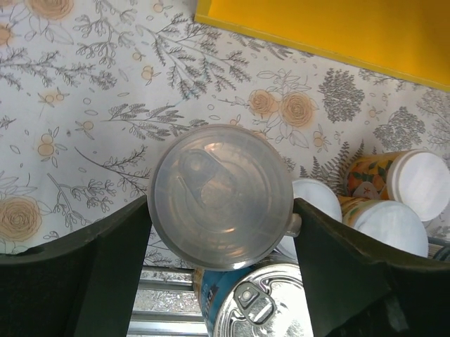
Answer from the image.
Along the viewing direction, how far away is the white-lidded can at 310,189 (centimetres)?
22.5 cm
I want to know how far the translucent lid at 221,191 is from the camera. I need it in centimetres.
12.4 cm
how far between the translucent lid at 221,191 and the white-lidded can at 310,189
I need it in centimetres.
12.4 cm
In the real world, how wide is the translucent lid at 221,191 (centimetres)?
6.5 cm
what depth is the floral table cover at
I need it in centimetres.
25.6 cm
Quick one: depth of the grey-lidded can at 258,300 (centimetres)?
17.1 cm
